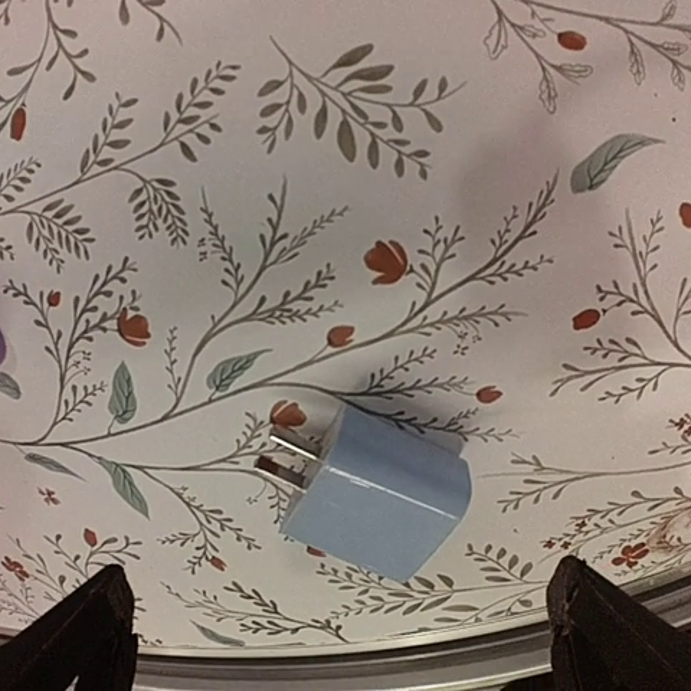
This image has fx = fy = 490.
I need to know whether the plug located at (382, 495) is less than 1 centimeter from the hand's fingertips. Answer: No.
